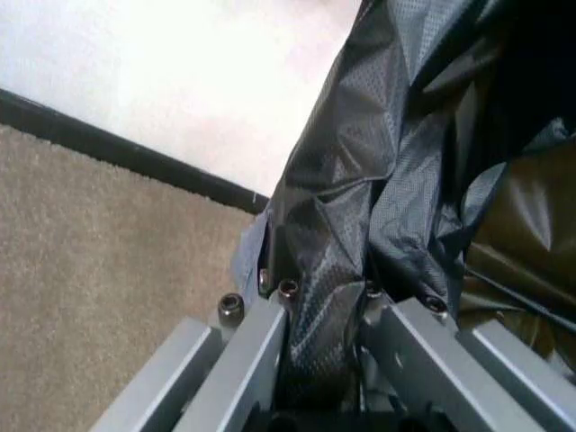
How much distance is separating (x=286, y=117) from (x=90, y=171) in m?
0.318

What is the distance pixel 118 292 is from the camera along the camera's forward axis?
43.8cm

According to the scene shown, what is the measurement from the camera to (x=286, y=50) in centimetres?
37.6

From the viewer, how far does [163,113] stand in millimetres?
429

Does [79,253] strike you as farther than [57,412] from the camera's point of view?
Yes

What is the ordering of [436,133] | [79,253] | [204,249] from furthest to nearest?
[204,249] > [79,253] > [436,133]

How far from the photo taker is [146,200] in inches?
20.05

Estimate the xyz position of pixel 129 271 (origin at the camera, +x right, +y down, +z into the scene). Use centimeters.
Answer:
(-24.7, 6.4, 45.7)

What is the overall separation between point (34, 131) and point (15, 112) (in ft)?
0.098

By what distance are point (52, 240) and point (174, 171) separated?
195 millimetres

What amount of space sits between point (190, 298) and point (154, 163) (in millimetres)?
187

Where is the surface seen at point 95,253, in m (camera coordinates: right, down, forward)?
(-0.284, 0.041, 0.433)

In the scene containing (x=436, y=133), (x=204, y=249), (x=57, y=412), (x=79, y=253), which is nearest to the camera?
(x=436, y=133)

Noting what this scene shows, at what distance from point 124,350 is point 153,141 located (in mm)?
242

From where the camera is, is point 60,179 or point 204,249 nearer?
point 60,179

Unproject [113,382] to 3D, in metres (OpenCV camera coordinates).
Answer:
(-0.236, 0.170, 0.397)

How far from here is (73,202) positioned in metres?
0.432

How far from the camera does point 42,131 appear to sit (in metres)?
0.417

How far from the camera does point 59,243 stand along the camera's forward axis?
1.331ft

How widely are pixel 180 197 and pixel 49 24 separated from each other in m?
0.280

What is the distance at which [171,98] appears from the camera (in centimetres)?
41.0

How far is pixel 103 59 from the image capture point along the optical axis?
35.2 centimetres
